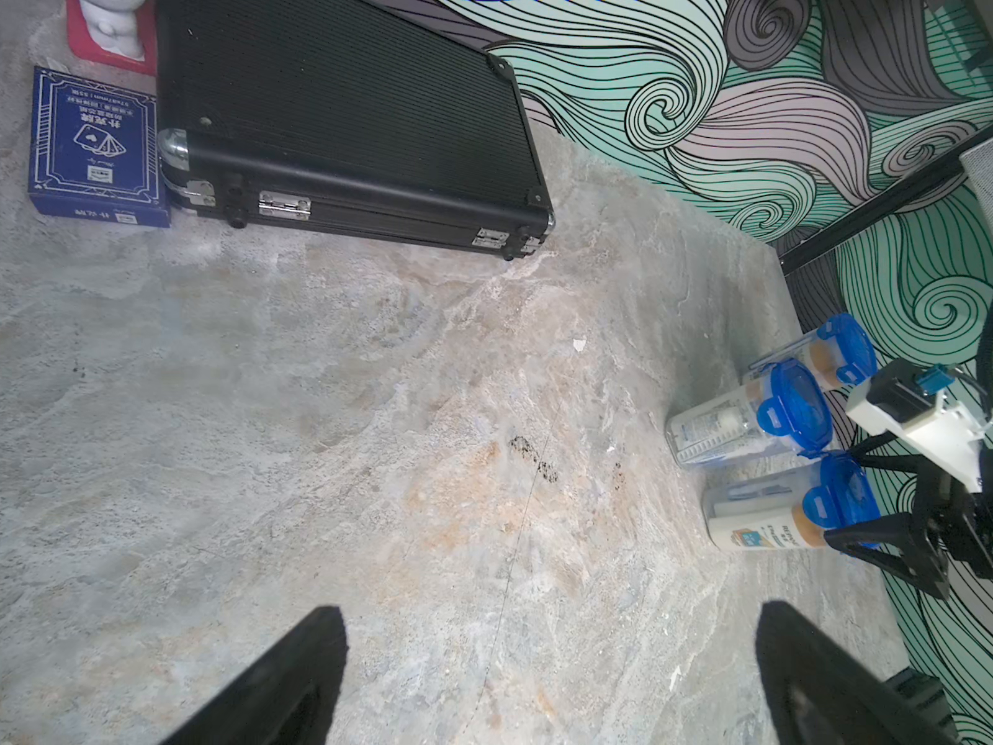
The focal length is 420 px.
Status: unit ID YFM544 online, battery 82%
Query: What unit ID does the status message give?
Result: The unit ID is YFM544.
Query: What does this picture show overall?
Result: A grey marbled surface holds a black case, a blue box of cards and some clear containers with blue lids, with a swirly patterned backdrop and robot grippers in view.
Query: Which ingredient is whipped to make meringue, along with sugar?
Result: Egg whites
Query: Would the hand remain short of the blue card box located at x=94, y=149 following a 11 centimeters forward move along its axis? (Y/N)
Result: Y
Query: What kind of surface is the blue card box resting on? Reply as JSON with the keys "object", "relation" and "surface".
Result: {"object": "blue card box", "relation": "on", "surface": "grey marbled surface"}
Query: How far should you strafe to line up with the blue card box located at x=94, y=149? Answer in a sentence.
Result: That's 29.3 centimeters to the left.
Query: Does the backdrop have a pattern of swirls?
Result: Yes, it is covered in swirls.
